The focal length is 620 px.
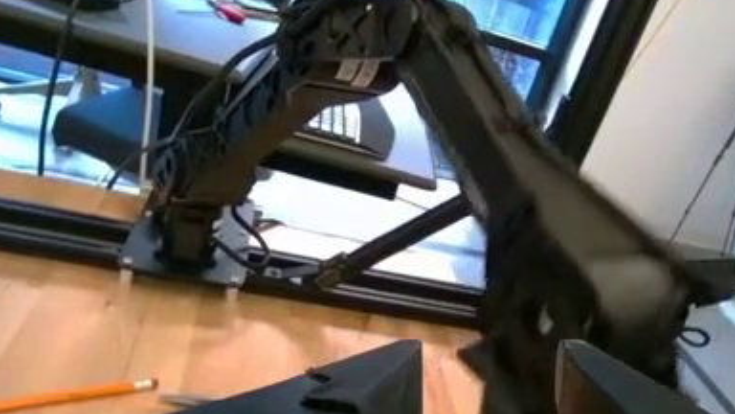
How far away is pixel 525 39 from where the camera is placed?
3.616 m

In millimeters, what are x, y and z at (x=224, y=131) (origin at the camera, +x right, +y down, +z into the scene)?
(-130, -69, 593)

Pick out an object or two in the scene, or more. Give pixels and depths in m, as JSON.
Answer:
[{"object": "pencil", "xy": [8, 403], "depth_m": 0.469}]

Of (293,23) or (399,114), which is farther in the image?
(399,114)

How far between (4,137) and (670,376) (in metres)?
2.605

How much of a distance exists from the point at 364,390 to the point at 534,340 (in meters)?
0.208

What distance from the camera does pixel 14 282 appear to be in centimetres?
60.1

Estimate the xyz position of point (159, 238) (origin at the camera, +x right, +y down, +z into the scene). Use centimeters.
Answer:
(-22.5, 3.6, 69.5)

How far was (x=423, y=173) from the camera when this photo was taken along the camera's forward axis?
1002 millimetres

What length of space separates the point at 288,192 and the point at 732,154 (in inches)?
131.52

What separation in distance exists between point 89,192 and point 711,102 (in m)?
3.491

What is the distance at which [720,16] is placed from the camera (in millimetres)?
3194

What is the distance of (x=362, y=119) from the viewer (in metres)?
1.116

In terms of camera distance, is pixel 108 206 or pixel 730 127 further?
pixel 730 127

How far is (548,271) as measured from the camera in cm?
26.4

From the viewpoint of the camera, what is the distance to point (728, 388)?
8.115 feet

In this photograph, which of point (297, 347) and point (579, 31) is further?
point (579, 31)

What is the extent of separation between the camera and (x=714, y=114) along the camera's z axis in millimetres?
3386
